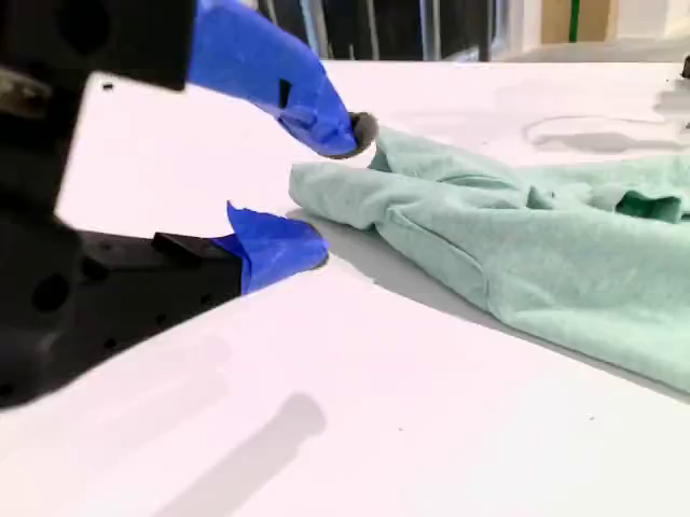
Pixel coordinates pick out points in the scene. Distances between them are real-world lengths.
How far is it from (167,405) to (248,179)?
8.11 inches

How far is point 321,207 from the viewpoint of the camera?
23.1 cm

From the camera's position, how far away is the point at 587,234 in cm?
14.6

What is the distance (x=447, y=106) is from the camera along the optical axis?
17.07 inches

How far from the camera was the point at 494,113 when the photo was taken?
39.6cm

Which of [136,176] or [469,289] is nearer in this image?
[469,289]

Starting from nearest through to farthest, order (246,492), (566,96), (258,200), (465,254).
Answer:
(246,492) < (465,254) < (258,200) < (566,96)

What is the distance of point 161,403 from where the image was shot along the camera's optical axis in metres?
0.15

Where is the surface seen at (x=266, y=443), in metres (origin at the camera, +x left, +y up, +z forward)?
(0.028, -0.059, 0.131)

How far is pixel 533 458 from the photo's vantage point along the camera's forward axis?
0.389ft

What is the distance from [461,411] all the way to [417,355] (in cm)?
2.6

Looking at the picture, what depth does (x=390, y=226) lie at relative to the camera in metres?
0.19

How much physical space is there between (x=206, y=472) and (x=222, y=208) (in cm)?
18.7

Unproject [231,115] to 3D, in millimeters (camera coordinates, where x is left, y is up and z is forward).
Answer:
(147, 157, 500)

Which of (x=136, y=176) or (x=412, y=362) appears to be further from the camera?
(x=136, y=176)

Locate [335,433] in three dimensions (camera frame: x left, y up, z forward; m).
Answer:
(0.009, -0.057, 0.131)

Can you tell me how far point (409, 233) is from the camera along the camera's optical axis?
185 mm

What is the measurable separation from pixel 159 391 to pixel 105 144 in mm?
380

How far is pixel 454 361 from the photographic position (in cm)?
14.9

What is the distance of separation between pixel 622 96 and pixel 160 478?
1.406ft

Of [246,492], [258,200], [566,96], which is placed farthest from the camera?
[566,96]

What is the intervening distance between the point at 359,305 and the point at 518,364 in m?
0.06
